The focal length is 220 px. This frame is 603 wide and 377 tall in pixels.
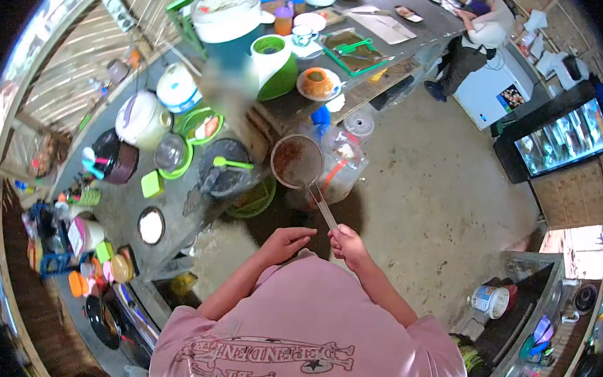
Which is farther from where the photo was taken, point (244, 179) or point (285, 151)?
point (244, 179)

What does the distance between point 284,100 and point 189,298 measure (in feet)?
5.053

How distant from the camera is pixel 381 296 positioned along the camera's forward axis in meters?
0.461

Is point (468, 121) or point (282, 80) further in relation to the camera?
point (468, 121)

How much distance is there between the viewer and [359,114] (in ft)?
5.005

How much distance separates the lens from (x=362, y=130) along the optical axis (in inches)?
57.00

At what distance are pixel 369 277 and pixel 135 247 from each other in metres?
1.115

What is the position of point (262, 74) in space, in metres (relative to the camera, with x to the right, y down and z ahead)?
(-0.137, -0.396, 0.665)

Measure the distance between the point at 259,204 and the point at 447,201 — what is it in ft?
5.477

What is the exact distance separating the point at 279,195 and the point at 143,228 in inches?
37.75

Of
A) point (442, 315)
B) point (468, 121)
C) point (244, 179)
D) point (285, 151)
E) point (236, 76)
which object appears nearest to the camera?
point (285, 151)

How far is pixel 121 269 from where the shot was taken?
2.478 ft

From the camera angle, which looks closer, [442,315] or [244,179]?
[244,179]

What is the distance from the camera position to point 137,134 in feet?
2.532

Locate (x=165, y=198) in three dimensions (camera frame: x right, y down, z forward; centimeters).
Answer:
(-67.6, 3.7, 91.7)

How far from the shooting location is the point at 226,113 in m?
0.977

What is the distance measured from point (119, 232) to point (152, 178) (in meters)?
0.403

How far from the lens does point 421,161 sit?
1.721 metres

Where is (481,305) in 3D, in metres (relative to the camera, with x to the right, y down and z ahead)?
(1.739, 1.086, 1.286)

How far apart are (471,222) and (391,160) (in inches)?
43.09

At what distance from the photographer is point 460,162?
1770 mm

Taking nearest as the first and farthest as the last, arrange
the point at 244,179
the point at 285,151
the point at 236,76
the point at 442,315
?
the point at 285,151 → the point at 236,76 → the point at 244,179 → the point at 442,315

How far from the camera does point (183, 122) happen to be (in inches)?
36.60
